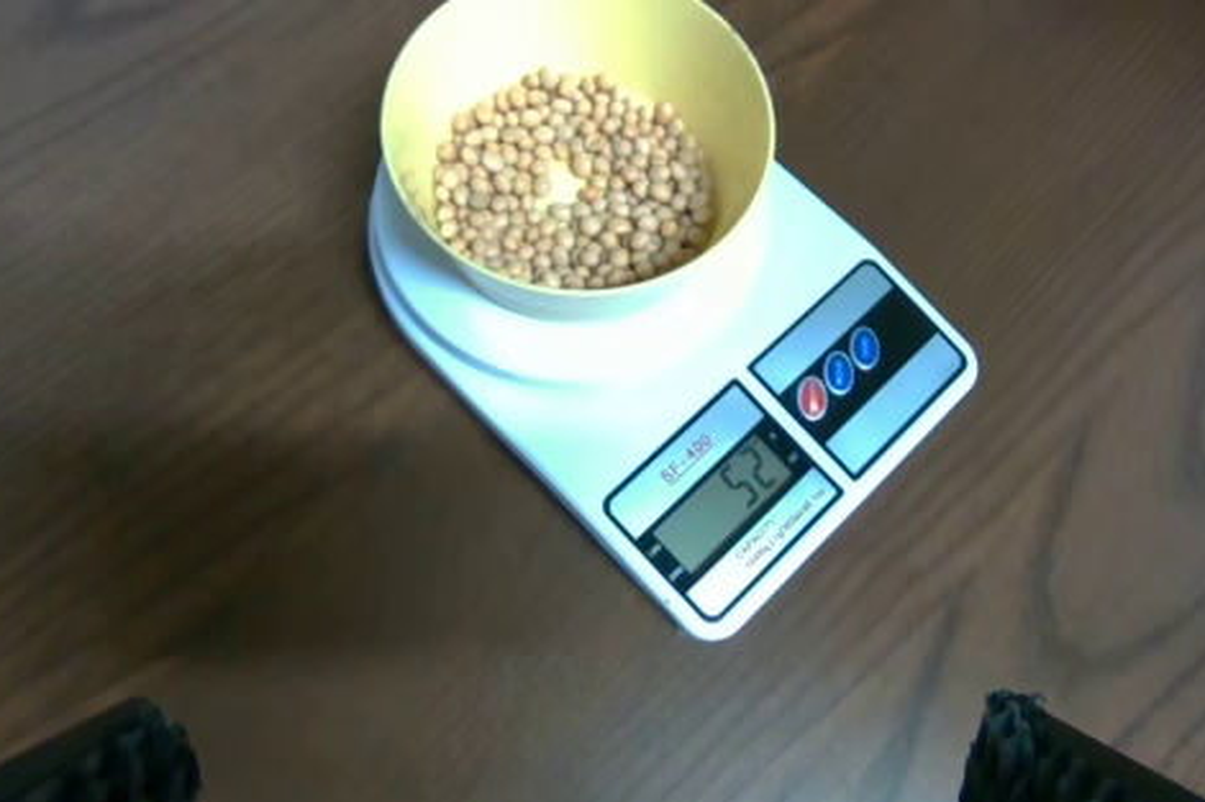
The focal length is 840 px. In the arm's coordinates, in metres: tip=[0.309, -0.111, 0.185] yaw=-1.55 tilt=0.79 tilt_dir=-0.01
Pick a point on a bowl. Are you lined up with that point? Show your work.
Bowl: at (657, 42)
Going straight down, the gripper lands at: (563, 753)
Error right in the image ≈ 0.029 m
Error up in the image ≈ 0.227 m
Image right, in the arm's axes = (cos(yaw), sin(yaw)) = (cos(-1.55), sin(-1.55)) = (0.021, -1.000)
Image up, in the arm's axes = (-sin(yaw), cos(yaw)) = (1.000, 0.021)
Move = error right · image right + error up · image up = 0.029 · (0.021, -1.000) + 0.227 · (1.000, 0.021) = (0.228, -0.024) m
Goal = tip + move = (0.309, -0.111) + (0.228, -0.024) = (0.537, -0.135) m
Distance to move = √(0.228² + (-0.024)²) = 0.229 m
Lined up (within 0.02 m)? 0.229 ≥ 0.02, so no
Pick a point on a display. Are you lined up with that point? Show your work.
Display: at (742, 485)
Going straight down, the gripper lands at: (563, 753)
Error right in the image ≈ 0.060 m
Error up in the image ≈ 0.087 m
Image right, in the arm's axes = (cos(yaw), sin(yaw)) = (cos(-1.55), sin(-1.55)) = (0.021, -1.000)
Image up, in the arm's axes = (-sin(yaw), cos(yaw)) = (1.000, 0.021)
Move = error right · image right + error up · image up = 0.060 · (0.021, -1.000) + 0.087 · (1.000, 0.021) = (0.088, -0.058) m
Goal = tip + move = (0.309, -0.111) + (0.088, -0.058) = (0.397, -0.169) m
Distance to move = √(0.088² + (-0.058)²) = 0.105 m
Lined up (within 0.02 m)? 0.105 ≥ 0.02, so no
